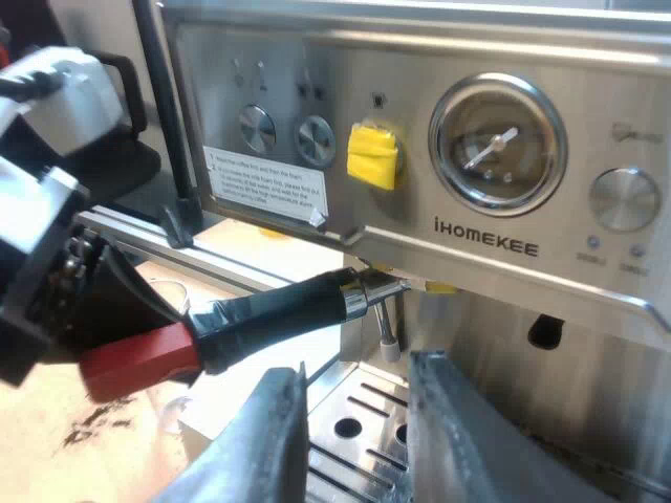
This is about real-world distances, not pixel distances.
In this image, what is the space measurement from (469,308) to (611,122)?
22.0 cm

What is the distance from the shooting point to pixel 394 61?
0.219 meters

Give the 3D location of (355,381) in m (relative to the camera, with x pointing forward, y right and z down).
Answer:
(0.462, 0.008, 0.086)

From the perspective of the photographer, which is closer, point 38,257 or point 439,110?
point 439,110

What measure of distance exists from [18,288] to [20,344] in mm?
26

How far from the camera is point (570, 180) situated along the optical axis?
7.90 inches

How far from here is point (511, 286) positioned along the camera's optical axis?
0.759 ft

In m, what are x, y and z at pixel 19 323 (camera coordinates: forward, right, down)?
(0.240, -0.121, 0.022)

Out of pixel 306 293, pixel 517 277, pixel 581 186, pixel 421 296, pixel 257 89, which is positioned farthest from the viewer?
pixel 421 296

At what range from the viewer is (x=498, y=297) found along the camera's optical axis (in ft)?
0.777

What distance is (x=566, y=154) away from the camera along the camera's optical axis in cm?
19.8

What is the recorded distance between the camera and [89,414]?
1.725 feet

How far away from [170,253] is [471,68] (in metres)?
0.590

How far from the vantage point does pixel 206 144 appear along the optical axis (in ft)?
0.973

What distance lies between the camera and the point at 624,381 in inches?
13.83

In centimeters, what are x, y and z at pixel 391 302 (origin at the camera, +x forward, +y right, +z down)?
(43.0, 3.1, 2.6)

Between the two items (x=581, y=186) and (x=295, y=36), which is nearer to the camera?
(x=581, y=186)

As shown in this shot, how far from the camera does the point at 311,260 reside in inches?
28.45

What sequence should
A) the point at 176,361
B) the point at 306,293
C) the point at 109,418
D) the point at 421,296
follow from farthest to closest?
1. the point at 109,418
2. the point at 421,296
3. the point at 306,293
4. the point at 176,361

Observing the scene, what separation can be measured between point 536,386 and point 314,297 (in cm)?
14.8

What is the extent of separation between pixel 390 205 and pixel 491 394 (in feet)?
0.692

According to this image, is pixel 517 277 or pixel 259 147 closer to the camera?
pixel 517 277

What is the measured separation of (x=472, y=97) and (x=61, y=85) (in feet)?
0.538
